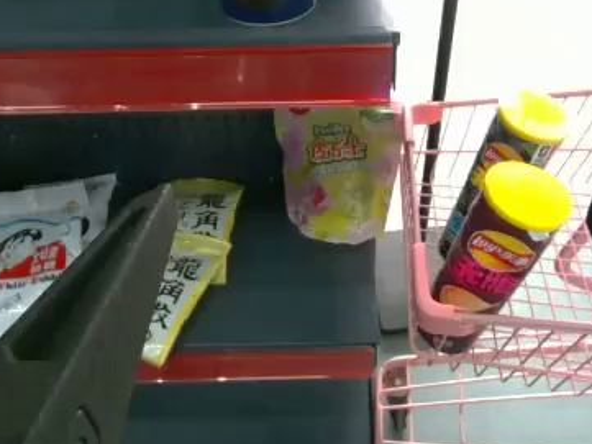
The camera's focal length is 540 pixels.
Input: Work out how far the spot at [279, 33] is from the camera's viewpoint.
Output: ~35.0 cm.
Input: Out of the spot at [323, 425] and the spot at [517, 81], which is closer in?
Output: The spot at [323, 425].
Input: Compute the depth of the spot at [364, 384] in camera coordinates.
Output: ~104.8 cm.
Input: Camera-to-spot at [309, 403] range?
Output: ~103.6 cm.
Input: The spot at [245, 195] is how far from the camera?
Output: ~84.7 cm.
Input: How far does the camera sit from the spot at [397, 367]?
Output: ~107.0 cm.
Input: I want to know how far the spot at [364, 384] is from the spot at [397, 367].
Output: ~7.7 cm.
